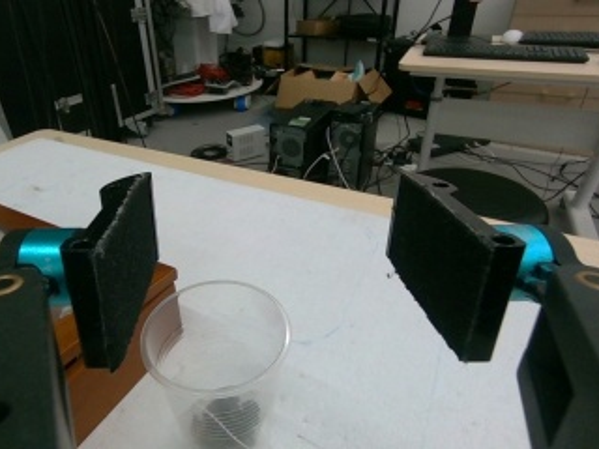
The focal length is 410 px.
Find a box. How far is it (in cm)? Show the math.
Pixel: (311, 81)
Edges: (280, 87), (385, 80)
Span in pixels = √((385 − 280)² + (87 − 80)²) = 105 px
Physical span ≈ 66.9 cm
Depth = focal length × physical span ÷ span in pixels = 410 × 66.9 ÷ 105 = 261.2 cm
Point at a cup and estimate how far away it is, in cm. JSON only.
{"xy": [216, 330], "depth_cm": 23.1}
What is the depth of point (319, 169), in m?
1.76
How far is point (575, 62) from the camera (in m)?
1.12
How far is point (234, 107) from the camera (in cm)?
303.3
